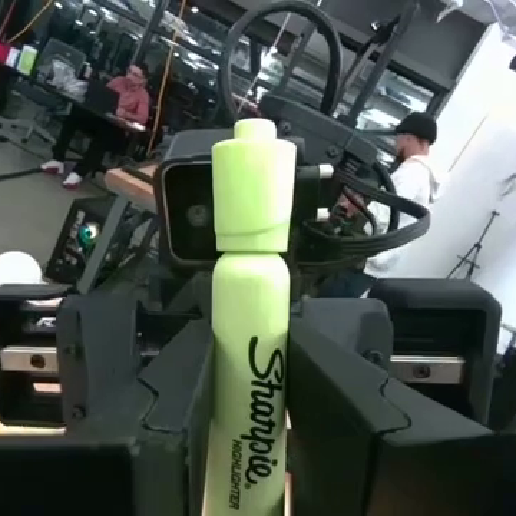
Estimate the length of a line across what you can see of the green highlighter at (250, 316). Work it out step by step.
Real size ≈ 1.6 cm
Endpoints: (213, 316), (289, 318)
Apparent size = √((289 - 213)² + (318 - 316)²) = 76 px
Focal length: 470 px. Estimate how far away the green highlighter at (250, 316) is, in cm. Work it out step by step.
Depth = focal length × real size / apparent size = 470 × 1.6 / 76 = 9.9 cm
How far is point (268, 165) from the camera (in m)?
0.093
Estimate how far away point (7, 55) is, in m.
3.974
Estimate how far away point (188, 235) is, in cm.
17.1
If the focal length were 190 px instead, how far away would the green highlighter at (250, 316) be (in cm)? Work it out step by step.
Depth = focal length × real size / apparent size = 190 × 1.6 / 76 = 4.0 cm
